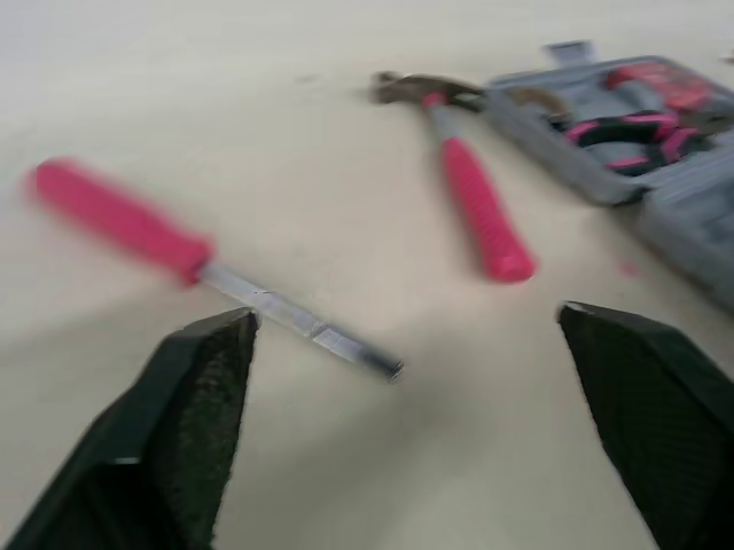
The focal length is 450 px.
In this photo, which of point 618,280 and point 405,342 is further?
point 618,280

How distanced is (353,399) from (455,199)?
12.4cm

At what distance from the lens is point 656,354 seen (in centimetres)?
6.9

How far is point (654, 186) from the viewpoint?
229 millimetres

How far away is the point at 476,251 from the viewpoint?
206 mm

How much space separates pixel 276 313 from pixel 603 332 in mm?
113

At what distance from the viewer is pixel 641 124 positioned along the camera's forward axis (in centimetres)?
27.7

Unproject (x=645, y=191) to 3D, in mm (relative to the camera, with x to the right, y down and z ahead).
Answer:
(144, -45, 235)

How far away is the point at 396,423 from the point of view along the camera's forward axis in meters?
0.142

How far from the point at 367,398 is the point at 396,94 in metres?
0.217

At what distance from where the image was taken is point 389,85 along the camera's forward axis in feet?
0.971

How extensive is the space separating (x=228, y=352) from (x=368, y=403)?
0.239 ft

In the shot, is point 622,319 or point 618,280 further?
point 618,280

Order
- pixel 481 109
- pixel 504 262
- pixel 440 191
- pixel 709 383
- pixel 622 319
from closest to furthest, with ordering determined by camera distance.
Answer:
1. pixel 709 383
2. pixel 622 319
3. pixel 504 262
4. pixel 440 191
5. pixel 481 109

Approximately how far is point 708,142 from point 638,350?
0.898ft

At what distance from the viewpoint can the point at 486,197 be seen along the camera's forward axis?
8.43 inches

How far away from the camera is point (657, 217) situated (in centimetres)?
21.1

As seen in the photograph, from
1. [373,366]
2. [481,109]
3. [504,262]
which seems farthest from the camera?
[481,109]

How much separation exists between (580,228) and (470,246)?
63 mm

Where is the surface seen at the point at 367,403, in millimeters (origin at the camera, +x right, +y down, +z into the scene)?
(-2, 41, 146)

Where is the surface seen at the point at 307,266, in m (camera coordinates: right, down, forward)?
(-0.027, -0.004, 0.185)

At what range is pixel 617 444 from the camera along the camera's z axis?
7.9 centimetres

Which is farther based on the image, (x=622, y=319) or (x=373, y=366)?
(x=373, y=366)
